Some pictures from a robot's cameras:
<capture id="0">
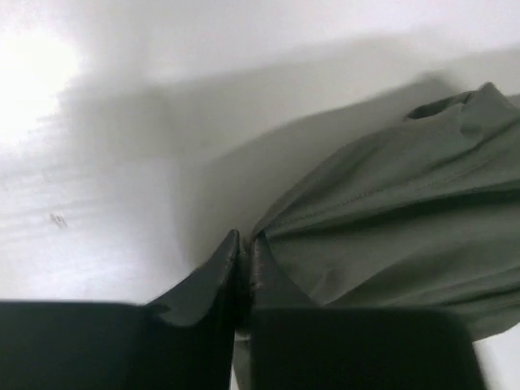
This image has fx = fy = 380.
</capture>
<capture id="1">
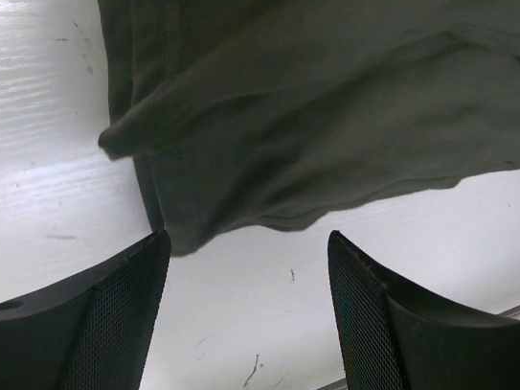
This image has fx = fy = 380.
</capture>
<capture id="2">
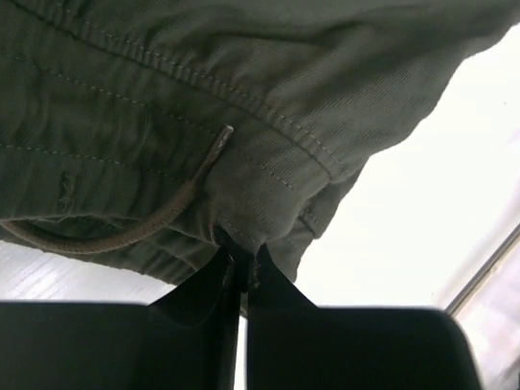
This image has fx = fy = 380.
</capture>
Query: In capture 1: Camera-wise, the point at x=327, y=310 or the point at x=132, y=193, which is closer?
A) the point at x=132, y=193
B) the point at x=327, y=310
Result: A
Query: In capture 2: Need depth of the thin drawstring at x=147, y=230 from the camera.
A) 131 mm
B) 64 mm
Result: A
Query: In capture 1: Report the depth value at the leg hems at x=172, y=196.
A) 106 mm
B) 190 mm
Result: B
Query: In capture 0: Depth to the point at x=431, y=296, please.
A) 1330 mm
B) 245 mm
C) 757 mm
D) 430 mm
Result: B
